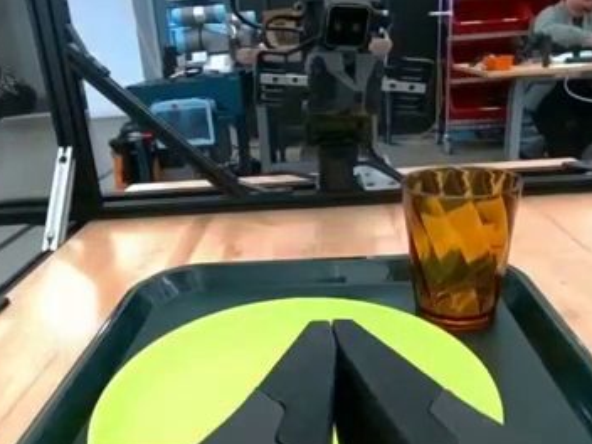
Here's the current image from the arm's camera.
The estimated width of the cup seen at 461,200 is 7.0cm.
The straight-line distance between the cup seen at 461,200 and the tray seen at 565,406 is 14.6cm.
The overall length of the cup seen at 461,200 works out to 12.6cm.
